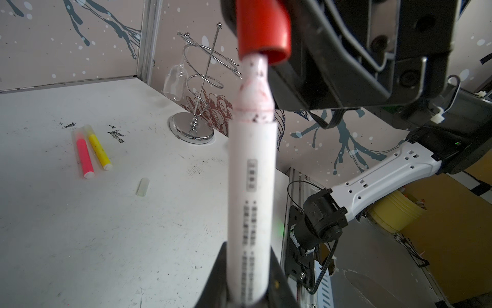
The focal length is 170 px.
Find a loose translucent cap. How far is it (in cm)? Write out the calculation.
Position in the image: (143, 186)
Endpoints: (139, 196), (145, 177)
Span in pixels = √((145 - 139)² + (196 - 177)²) = 20 px
Physical span ≈ 4.0 cm
Distance from the camera = focal length · physical span / span in pixels = 170 · 4.0 / 20 = 34.0 cm
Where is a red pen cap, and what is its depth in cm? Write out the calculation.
Position in the image: (262, 29)
Endpoints: (237, 32), (290, 31)
Span in pixels = √((290 - 237)² + (32 - 31)²) = 53 px
Physical span ≈ 1.5 cm
Distance from the camera = focal length · physical span / span in pixels = 170 · 1.5 / 53 = 4.8 cm
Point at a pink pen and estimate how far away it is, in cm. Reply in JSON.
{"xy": [84, 154], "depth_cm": 34.8}
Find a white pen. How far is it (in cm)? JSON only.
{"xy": [251, 173], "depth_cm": 5.0}
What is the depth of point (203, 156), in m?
0.529
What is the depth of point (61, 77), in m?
0.499
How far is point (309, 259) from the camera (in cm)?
41.0
